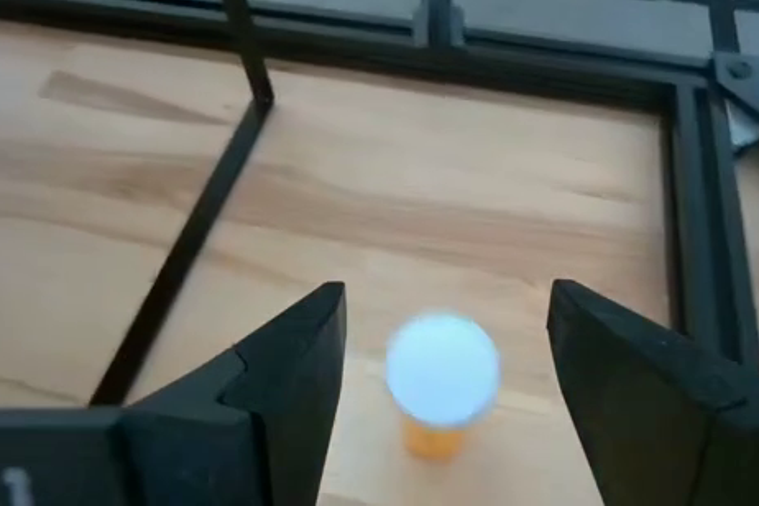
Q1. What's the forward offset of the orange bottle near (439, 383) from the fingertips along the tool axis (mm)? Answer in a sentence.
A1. Projected onto the approach axis, the distance from the fingertips to the orange bottle near (439, 383) comes to 6 mm.

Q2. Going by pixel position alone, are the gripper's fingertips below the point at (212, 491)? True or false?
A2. False.

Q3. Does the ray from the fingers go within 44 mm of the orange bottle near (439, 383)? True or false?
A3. true

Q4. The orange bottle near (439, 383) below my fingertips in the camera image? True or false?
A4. True.

